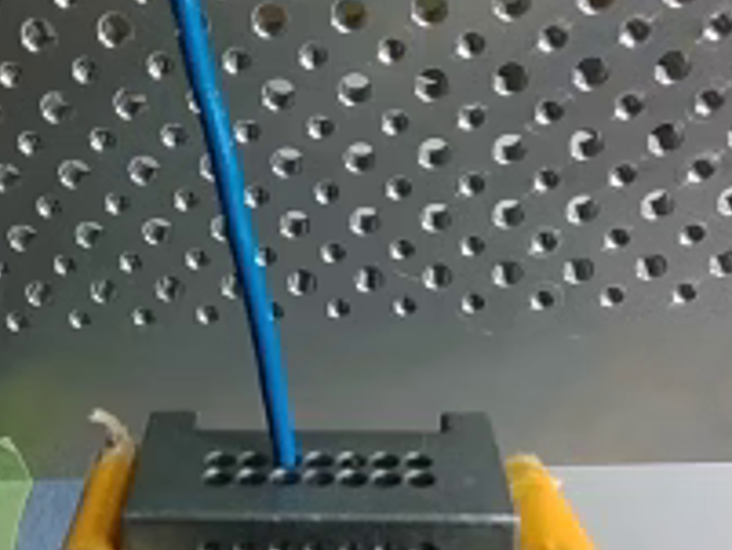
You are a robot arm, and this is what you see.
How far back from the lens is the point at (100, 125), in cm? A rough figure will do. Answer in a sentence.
Relative to the camera, the point at (100, 125) sits at a depth of 30 cm.
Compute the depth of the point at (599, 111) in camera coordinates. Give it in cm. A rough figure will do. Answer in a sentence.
Along the camera's viewing axis, the point at (599, 111) is 29 cm out.
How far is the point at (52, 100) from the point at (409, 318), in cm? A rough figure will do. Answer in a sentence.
The direct distance between the point at (52, 100) and the point at (409, 318) works out to 12 cm.
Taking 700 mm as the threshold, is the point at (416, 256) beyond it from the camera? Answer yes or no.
No
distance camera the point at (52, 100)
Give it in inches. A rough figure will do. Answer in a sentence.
From where the picture was taken, the point at (52, 100) is about 12 in away.
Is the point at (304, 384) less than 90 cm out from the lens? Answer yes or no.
Yes
